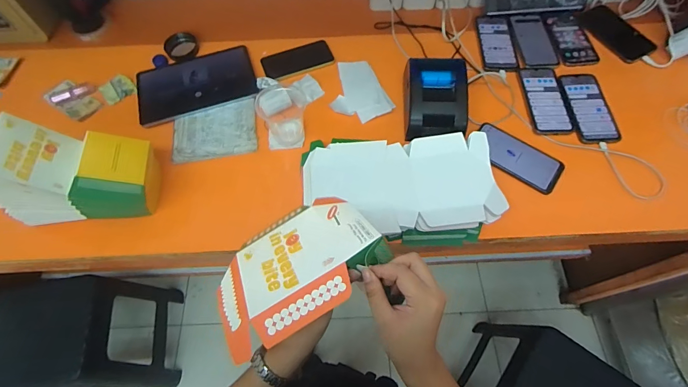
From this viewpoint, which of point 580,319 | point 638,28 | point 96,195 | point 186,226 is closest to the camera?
point 96,195

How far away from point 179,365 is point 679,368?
1649mm

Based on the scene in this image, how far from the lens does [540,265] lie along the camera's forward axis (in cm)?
138.7

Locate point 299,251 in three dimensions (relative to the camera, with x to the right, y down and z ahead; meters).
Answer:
(-0.048, 0.064, 0.384)

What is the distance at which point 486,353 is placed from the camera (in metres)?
1.28

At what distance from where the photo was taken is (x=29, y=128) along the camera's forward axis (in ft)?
1.77

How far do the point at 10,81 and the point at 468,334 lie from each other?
59.20 inches

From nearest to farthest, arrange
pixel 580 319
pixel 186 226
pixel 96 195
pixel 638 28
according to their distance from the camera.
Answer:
pixel 96 195
pixel 186 226
pixel 638 28
pixel 580 319

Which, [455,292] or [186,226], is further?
[455,292]

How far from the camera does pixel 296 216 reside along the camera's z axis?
434mm

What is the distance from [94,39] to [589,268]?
1615 millimetres

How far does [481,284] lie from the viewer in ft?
4.47

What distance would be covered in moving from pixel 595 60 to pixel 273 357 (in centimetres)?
87.0

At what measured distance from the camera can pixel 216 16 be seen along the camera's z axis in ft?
3.06

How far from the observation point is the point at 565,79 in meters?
0.74

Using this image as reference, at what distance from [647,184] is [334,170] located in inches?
22.65

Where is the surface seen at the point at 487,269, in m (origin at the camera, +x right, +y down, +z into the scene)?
(0.564, 0.301, 1.381)

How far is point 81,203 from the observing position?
21.98 inches

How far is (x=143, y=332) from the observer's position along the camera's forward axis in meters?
1.32

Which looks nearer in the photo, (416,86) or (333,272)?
(333,272)

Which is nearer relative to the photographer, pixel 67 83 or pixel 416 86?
pixel 416 86

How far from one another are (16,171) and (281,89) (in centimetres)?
43.3

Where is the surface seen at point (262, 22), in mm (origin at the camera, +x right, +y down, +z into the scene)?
(-228, -477, 979)
